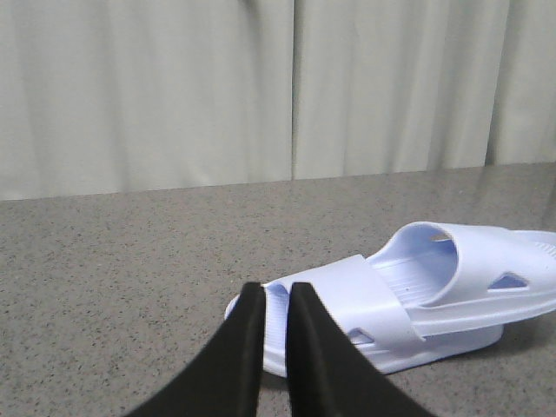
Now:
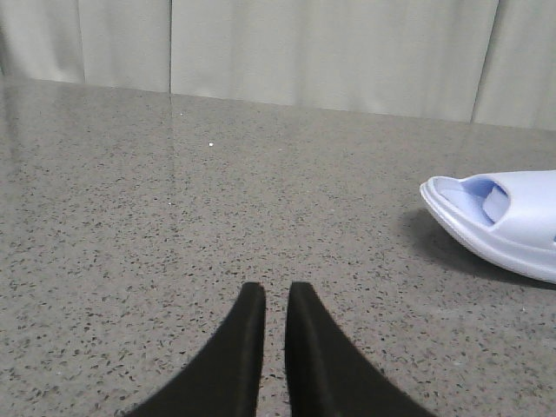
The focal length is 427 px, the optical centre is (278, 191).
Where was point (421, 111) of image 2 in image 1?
[247, 177]
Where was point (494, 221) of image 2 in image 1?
hidden
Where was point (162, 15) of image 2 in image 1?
out of view
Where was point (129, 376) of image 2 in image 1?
out of view
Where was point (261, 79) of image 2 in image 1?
[76, 172]
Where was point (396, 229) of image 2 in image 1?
hidden
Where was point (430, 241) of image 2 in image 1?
hidden
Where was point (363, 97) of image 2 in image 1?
[190, 173]
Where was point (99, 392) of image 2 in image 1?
out of view
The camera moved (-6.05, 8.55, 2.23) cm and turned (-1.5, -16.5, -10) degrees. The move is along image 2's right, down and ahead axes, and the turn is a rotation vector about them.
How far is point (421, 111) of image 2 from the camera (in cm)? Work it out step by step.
Match in image 1: (247, 177)
Lens distortion: small
With the camera's turn undone = (247, 177) rotated by (1.5, 16.5, 10) degrees = (375, 171)
Parallax in y = 171 - 111 = 60 px
Pixels from centre = 171 - 191 = -20 px
Depth = (focal length * move down - pixels from centre * move ahead) / parallax = (427 * 8.55 - (-20) * 2.23) / 60 = (3650.85 - (-44.6)) / 60 = 3695.45 / 60 = 61.6 cm
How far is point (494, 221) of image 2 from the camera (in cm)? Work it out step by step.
Match in image 1: hidden, so can't triangulate
Estimated depth: about 28.2 cm
